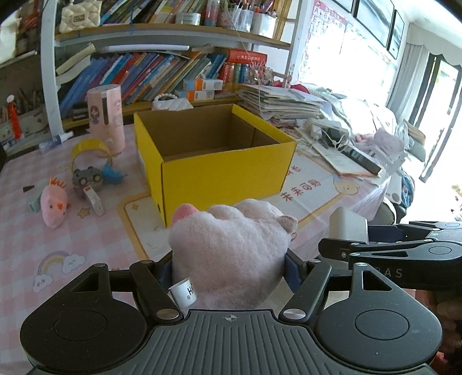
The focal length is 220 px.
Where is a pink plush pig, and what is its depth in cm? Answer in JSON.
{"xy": [231, 248], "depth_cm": 10.8}
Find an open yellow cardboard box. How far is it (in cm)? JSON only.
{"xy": [219, 170], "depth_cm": 31.3}
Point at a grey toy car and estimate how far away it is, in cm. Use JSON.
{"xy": [86, 179], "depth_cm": 32.1}
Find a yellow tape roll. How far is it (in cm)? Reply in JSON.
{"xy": [89, 148], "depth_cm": 33.2}
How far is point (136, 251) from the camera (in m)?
0.283
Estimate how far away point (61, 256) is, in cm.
24.3
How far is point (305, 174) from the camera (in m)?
0.520
